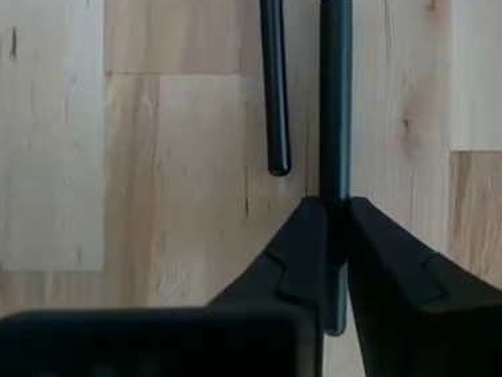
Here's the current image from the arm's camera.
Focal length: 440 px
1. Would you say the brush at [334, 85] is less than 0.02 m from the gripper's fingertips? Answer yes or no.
No
